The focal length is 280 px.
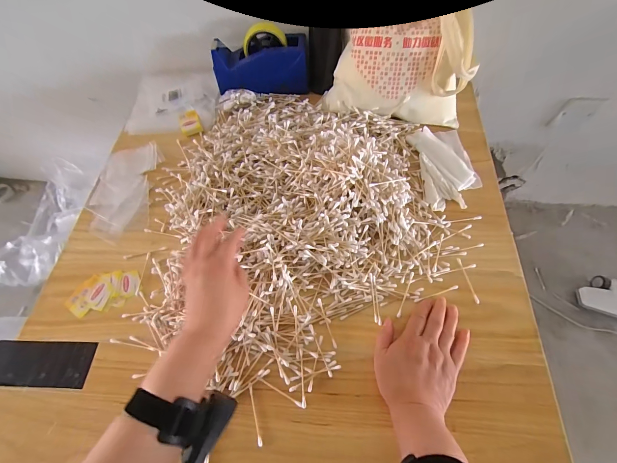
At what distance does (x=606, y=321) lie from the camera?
0.862 meters

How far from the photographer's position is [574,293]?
88.9 centimetres

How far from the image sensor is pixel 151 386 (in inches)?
10.60

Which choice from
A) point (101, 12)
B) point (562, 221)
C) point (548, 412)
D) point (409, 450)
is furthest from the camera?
point (101, 12)

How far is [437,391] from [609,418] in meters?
0.867

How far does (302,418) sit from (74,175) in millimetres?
1084

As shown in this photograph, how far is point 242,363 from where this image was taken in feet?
1.294

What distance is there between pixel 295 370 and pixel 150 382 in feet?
0.605

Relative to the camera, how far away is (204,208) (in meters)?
0.479

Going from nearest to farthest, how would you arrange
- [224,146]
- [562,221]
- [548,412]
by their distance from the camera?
[548,412]
[224,146]
[562,221]

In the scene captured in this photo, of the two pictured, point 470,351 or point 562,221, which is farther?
point 562,221

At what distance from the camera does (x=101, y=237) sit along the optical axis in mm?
507

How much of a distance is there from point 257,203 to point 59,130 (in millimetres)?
1483

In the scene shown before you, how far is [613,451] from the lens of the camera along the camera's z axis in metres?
0.753

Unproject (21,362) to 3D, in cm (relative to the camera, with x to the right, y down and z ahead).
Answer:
(-42.4, 19.4, 41.2)

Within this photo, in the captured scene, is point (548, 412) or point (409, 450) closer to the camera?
point (409, 450)

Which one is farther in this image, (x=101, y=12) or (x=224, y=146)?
(x=101, y=12)

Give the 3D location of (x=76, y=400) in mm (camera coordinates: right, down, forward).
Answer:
(-322, 235, 387)

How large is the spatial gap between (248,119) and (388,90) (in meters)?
0.284

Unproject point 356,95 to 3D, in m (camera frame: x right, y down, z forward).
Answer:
(0.096, -0.268, 0.550)

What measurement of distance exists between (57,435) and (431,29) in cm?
83.0

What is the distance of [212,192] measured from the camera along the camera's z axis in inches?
19.78

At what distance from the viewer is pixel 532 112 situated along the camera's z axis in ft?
2.424
